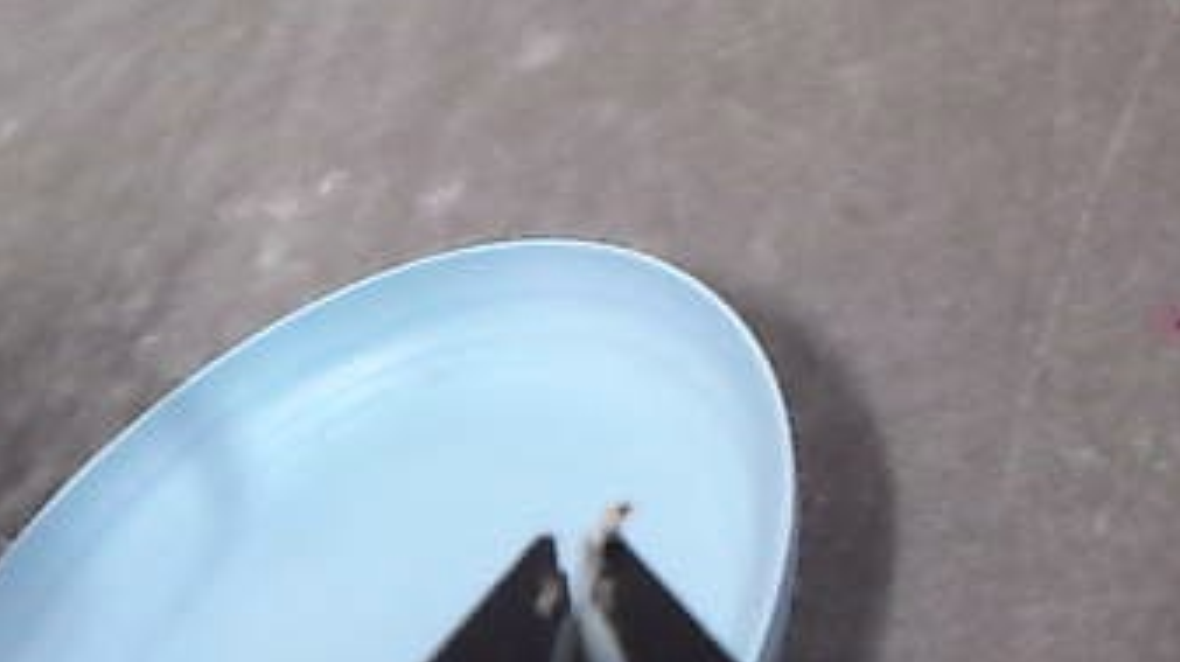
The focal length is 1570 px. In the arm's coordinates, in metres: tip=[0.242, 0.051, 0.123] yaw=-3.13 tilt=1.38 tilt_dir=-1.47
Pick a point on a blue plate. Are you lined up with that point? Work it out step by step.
Blue plate: pixel (302, 593)
Spot straight below the gripper: below the image
Offset right in the image ≈ -0.115 m
Offset up in the image ≈ 0.147 m
Image right, in the arm's axes = (cos(yaw), sin(yaw)) = (cos(-3.13), sin(-3.13)) = (-1.000, -0.012)
Image up, in the arm's axes = (-sin(yaw), cos(yaw)) = (0.012, -1.000)
Move = offset right × image right + offset up × image up = -0.115 × (-1.000, -0.012) + 0.147 × (0.012, -1.000) = (0.117, -0.146) m
Goal = tip + move = (0.242, 0.051) + (0.117, -0.146) = (0.359, -0.095) m
Length of the move = √(0.117² + (-0.146)²) = 0.187 m
Lined up (within 0.02 m)? 0.187 ≥ 0.02, so no
